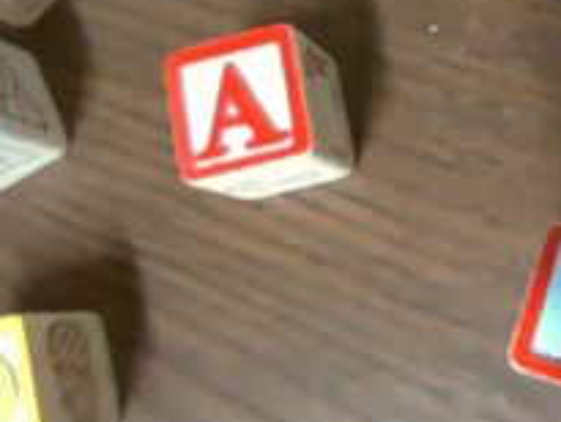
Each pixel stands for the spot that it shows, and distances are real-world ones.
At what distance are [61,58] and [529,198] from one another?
12.5 cm

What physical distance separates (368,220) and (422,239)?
0.046ft

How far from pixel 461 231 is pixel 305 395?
5.2 centimetres

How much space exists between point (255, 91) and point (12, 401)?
8.2 centimetres

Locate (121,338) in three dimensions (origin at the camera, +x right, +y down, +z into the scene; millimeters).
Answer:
(-36, 30, 229)

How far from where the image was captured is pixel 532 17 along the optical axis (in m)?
0.199

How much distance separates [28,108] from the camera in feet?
0.757

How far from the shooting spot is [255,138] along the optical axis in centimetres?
18.9

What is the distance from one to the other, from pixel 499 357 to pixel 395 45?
3.04 inches

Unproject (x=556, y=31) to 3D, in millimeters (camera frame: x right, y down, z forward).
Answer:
(63, -42, 197)

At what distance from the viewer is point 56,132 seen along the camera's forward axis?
0.238m

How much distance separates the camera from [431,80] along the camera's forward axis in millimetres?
207

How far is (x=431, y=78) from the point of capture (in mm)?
207

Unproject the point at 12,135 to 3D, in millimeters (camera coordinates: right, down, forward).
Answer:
(-59, -17, 221)

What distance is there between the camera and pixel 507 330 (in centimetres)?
19.4

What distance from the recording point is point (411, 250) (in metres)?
0.204

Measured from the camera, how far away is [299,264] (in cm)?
21.4

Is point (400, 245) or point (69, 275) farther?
point (69, 275)

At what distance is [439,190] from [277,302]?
0.046 m
